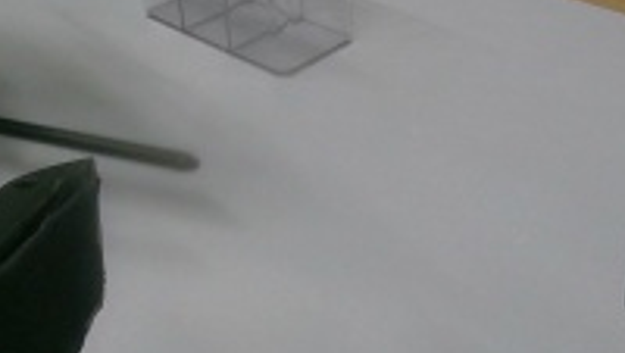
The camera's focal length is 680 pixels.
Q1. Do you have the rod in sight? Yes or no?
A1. Yes.

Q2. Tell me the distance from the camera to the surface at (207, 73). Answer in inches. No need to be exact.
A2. Approximately 14 inches.

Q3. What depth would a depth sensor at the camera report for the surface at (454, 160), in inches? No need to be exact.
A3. Approximately 12 inches.

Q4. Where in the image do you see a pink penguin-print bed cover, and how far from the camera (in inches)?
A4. No pink penguin-print bed cover in view.

